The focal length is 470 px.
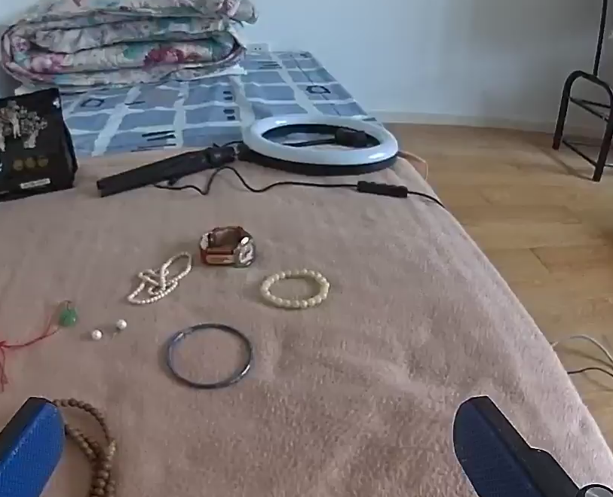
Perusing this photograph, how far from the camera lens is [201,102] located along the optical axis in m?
1.04

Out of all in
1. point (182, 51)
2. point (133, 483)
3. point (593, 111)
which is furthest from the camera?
point (593, 111)

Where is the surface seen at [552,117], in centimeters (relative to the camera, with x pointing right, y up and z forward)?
(120.9, 64.1, 197.7)

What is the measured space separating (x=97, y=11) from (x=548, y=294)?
1348 millimetres

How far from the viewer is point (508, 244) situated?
1152mm

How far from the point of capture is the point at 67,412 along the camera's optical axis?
0.30 meters

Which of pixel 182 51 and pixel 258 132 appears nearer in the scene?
pixel 258 132

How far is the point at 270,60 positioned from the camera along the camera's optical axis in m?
1.50

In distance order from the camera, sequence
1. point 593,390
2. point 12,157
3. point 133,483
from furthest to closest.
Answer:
point 593,390 → point 12,157 → point 133,483

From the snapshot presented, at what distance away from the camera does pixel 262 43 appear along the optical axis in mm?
1651

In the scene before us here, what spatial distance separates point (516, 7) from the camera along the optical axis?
1.68 meters

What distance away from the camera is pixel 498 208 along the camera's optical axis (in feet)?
4.29

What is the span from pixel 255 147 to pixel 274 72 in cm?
76.1

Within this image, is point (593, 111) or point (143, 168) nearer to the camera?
point (143, 168)

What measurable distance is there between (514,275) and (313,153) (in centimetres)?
65.3

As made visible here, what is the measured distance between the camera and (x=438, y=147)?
1696 millimetres

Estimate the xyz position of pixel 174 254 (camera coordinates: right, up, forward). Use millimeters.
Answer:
(-141, -6, 484)

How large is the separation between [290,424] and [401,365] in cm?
10.9

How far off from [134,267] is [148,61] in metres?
0.94

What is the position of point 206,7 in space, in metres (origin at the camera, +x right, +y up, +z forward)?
(-0.253, 0.650, 1.102)

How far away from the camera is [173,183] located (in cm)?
63.3

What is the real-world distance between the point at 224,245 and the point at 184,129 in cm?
43.7

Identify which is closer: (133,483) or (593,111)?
(133,483)
